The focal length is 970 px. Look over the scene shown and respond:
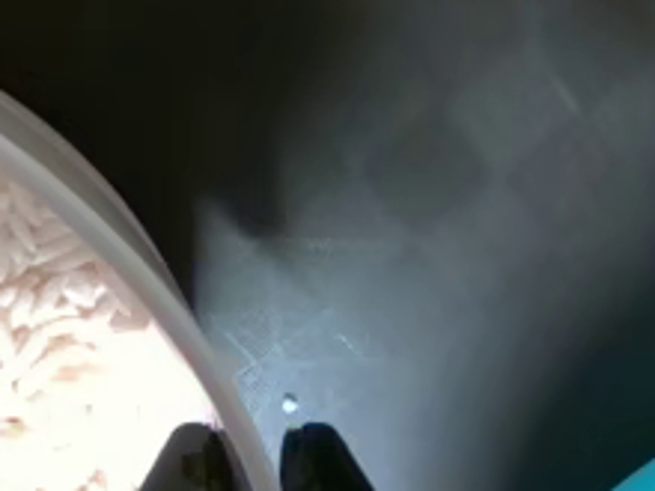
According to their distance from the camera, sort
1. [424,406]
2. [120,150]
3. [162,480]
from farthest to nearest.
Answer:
[424,406] → [120,150] → [162,480]

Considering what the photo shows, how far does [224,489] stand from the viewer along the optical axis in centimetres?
8.2

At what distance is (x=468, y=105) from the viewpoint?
110mm

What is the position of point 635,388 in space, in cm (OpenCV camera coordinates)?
(4.0, 1.8, 13.3)

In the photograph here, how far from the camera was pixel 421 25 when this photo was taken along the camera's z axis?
105 mm

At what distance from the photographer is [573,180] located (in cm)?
11.7

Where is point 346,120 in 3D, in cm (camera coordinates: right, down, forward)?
(0.2, -1.4, 10.8)

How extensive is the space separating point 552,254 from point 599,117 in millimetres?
18

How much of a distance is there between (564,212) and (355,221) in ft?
0.084

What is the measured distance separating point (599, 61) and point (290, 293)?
45 millimetres

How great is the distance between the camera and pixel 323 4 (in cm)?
10.1

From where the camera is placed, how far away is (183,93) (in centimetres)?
10.2

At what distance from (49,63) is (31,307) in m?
0.026

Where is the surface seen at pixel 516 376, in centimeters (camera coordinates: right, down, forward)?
(2.4, 1.6, 12.9)

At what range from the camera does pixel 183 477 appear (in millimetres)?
83

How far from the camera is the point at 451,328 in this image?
12.4cm

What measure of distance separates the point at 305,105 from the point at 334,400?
0.039m

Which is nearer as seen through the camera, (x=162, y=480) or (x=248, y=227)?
(x=162, y=480)

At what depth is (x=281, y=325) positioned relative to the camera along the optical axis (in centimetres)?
11.8

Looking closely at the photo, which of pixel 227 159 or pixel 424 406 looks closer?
pixel 227 159

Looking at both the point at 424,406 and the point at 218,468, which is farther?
the point at 424,406

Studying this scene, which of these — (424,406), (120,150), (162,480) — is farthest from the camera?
(424,406)
